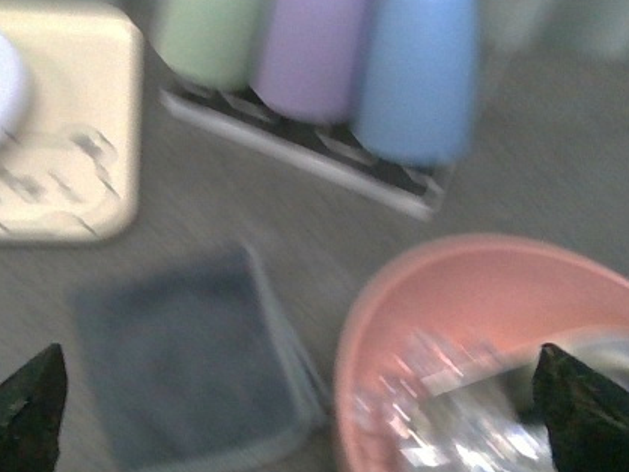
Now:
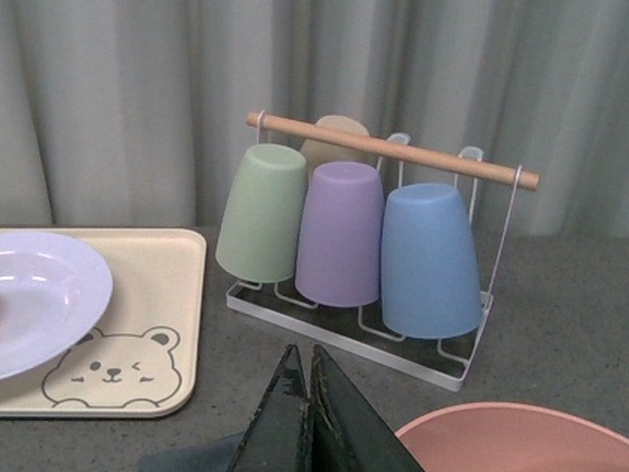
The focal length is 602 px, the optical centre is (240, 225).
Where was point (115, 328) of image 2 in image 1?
[29, 133]
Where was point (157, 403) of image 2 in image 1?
[89, 227]
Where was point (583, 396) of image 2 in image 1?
[549, 227]
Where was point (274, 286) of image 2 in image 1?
[226, 91]
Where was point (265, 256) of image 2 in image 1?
[220, 51]
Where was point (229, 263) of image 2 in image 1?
[174, 57]
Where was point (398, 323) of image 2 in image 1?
[374, 143]
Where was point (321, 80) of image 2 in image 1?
out of view
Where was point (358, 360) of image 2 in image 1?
[321, 182]
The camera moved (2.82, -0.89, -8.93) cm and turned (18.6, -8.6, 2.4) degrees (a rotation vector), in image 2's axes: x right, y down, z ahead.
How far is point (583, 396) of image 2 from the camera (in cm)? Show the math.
Match in image 1: (549, 227)
Lens distortion: small
With the camera's turn undone = (549, 227) rotated by (-18.6, 8.6, -2.4) degrees = (701, 423)
Disparity in x = 701 − 583 = 118 px
Pixels from centre = 701 − 240 = 461 px
Depth = (focal length × move right − pixels from centre × move ahead) ÷ disparity = (602 × 2.82 − 461 × (-8.93)) ÷ 118 = (1697.64 − (-4116.73)) ÷ 118 = 5814.37 ÷ 118 = 49.3 cm
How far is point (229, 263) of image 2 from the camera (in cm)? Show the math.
Match in image 1: (174, 57)
Lens distortion: small
With the camera's turn undone = (174, 57) rotated by (-18.6, 8.6, -2.4) degrees = (263, 258)
Disparity in x = 263 − 229 = 34 px
Pixels from centre = 263 − 240 = 23 px
Depth = (focal length × move right − pixels from centre × move ahead) ÷ disparity = (602 × 2.82 − 23 × (-8.93)) ÷ 34 = (1697.64 − (-205.39)) ÷ 34 = 1903.03 ÷ 34 = 56.0 cm
